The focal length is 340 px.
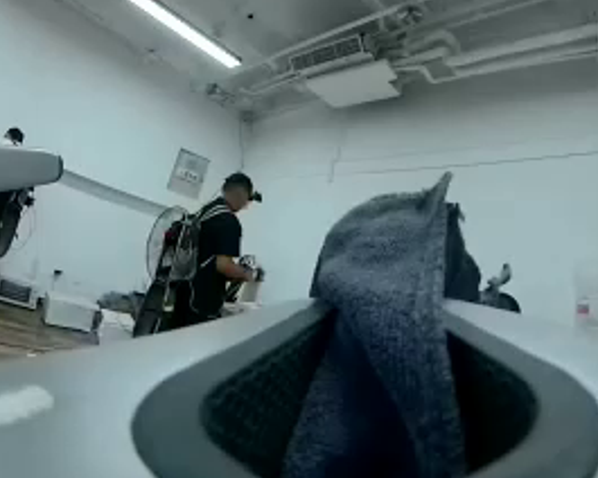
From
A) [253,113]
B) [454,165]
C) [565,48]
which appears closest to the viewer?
[565,48]

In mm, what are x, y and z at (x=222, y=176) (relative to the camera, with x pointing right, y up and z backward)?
(-1069, 816, -4714)

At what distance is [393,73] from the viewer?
2564 mm

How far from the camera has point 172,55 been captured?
3823 mm

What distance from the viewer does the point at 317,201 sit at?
3658 mm

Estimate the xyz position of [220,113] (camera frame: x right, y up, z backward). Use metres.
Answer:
(-1.145, 1.670, -4.538)

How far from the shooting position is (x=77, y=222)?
364.7cm

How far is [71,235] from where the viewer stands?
361.9cm

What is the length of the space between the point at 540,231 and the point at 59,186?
176.78 inches

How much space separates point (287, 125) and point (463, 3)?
2.725 m

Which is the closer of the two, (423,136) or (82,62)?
(423,136)

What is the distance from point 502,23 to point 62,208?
474.8 centimetres

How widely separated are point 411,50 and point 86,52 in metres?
3.574

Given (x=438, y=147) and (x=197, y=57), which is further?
(x=197, y=57)

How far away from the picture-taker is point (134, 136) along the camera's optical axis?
152.30 inches

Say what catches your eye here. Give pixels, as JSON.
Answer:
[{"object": "cloth", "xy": [382, 386]}]

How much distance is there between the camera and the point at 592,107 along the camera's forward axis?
5.799 ft

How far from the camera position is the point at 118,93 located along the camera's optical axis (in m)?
3.642
